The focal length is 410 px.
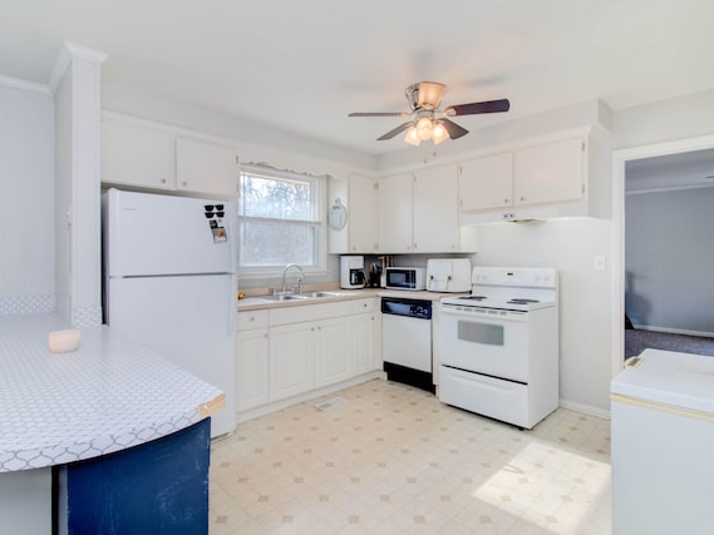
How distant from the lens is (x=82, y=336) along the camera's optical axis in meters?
1.95

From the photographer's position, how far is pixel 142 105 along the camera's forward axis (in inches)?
111

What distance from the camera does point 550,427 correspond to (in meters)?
2.84

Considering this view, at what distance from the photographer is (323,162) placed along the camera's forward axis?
3927 millimetres

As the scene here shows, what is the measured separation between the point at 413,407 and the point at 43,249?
2809 millimetres

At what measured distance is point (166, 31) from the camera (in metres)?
2.06

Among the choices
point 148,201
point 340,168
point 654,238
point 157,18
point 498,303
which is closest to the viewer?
point 157,18

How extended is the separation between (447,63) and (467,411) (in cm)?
246

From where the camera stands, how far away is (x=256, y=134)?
136 inches

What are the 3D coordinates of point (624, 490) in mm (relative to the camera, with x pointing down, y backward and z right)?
(741, -1317, 887)

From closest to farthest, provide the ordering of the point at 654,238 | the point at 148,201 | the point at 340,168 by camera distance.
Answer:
the point at 148,201
the point at 340,168
the point at 654,238

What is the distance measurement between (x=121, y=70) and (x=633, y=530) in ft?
10.8

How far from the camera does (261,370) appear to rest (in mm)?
3088

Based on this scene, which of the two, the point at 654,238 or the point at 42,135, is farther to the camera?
the point at 654,238

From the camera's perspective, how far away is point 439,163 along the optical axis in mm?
3796

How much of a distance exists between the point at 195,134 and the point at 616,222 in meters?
3.19

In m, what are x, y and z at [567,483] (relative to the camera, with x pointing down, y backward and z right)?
(1.16, -2.14, 1.13)

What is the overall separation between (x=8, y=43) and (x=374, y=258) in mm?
3271

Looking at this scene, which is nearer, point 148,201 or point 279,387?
point 148,201

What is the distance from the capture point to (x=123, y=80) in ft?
8.62

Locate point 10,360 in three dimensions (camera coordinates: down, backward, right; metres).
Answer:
(0.32, -1.48, -1.21)

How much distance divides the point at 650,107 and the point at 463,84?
4.71 feet
